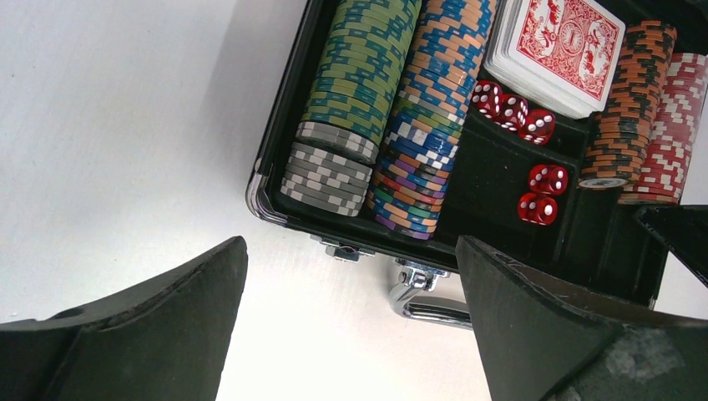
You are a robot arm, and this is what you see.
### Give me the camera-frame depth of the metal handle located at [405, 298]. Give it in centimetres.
20.7 cm

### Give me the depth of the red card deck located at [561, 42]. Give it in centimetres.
21.9 cm

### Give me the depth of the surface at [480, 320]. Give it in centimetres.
12.4 cm

